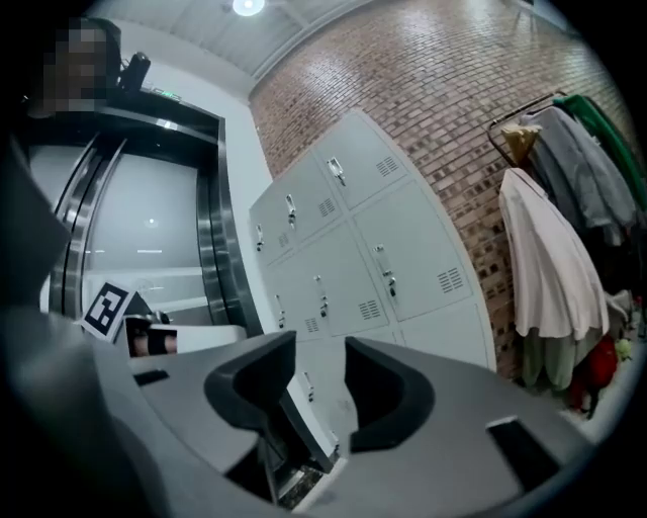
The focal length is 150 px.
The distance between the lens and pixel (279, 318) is 78.0 centimeters.
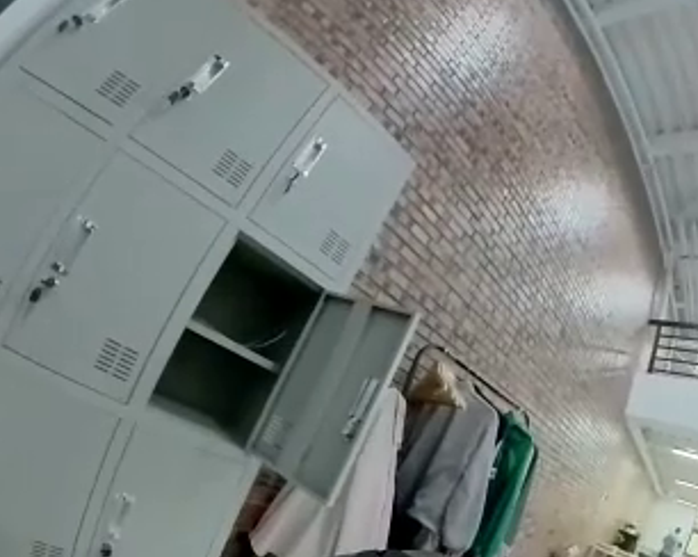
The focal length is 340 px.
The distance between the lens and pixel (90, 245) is 57.7 centimeters.
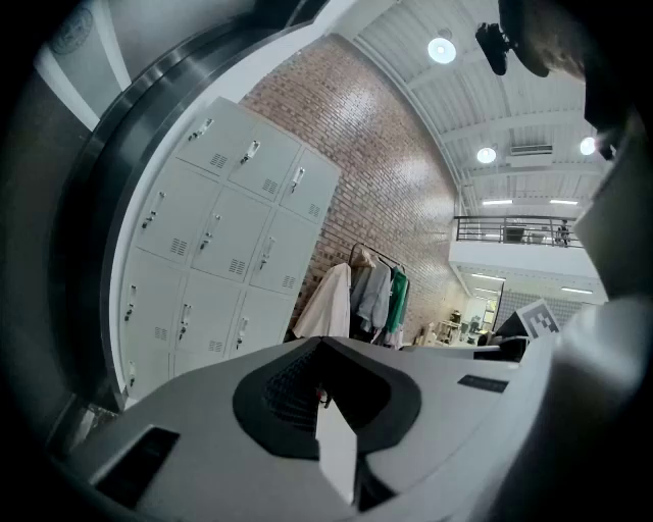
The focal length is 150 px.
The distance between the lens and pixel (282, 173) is 74.7 centimeters.
